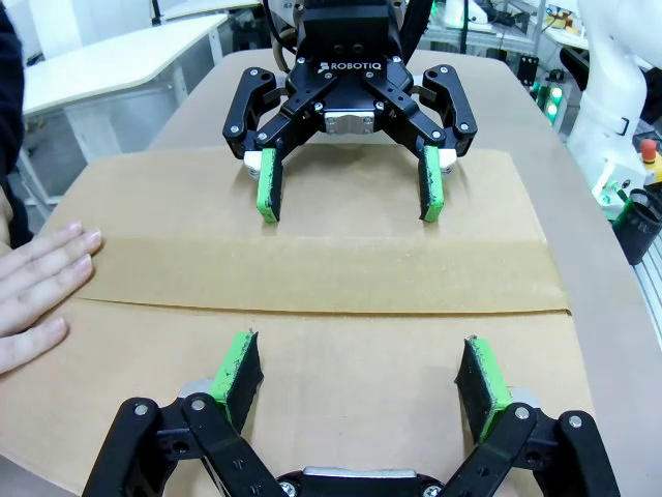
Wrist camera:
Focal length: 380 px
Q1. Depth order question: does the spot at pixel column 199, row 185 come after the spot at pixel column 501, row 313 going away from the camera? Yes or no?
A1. yes

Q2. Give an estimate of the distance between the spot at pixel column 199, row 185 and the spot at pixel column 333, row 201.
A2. My estimate is 9.5 centimeters.

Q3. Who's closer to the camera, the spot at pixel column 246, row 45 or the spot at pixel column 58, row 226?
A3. The spot at pixel column 58, row 226 is nearer.

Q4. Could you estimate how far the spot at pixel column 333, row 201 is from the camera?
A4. Estimated at 22.1 centimeters.

